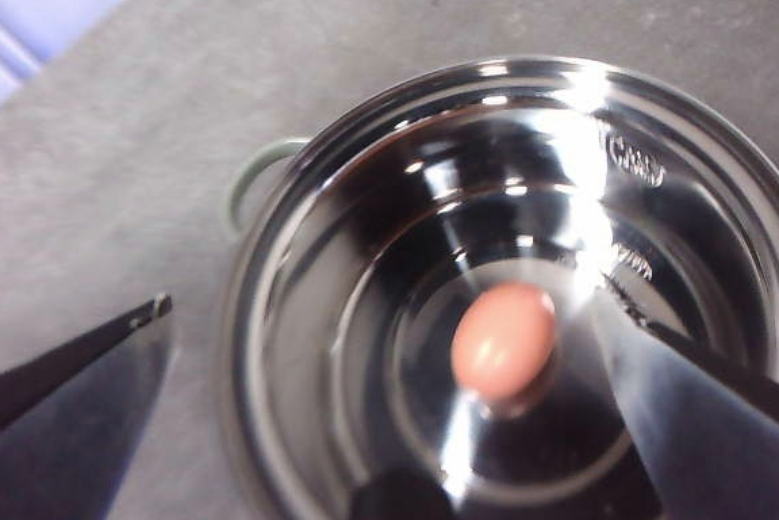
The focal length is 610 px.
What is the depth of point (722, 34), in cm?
42.2
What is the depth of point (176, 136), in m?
0.52
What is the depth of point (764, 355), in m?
0.21
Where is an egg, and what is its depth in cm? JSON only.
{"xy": [503, 341], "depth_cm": 27.3}
